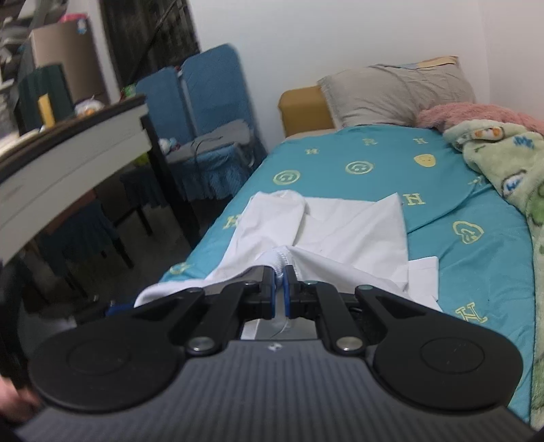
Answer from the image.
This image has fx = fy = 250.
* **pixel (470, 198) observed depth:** 18.8 in
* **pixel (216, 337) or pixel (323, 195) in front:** pixel (216, 337)
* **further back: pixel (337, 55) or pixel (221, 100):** pixel (221, 100)
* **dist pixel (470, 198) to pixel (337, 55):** 36.2 in
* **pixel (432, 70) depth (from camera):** 37.2 in
